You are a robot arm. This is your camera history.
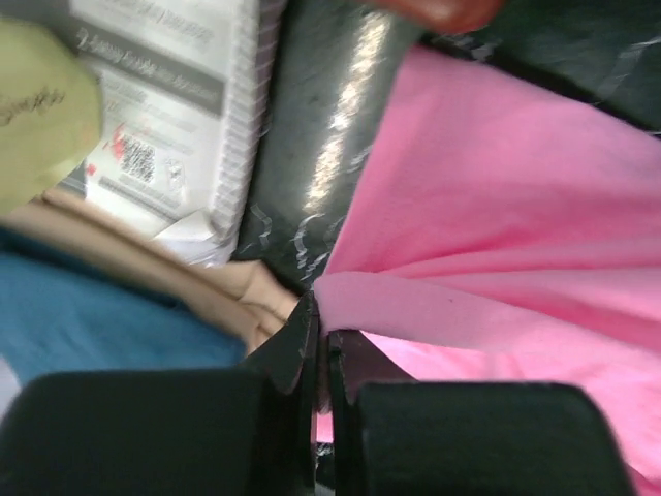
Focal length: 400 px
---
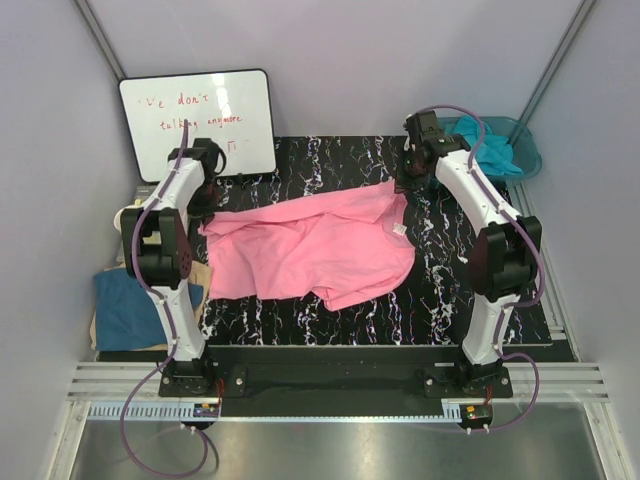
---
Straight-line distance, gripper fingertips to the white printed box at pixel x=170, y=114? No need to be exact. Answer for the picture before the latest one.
around 0.12 m
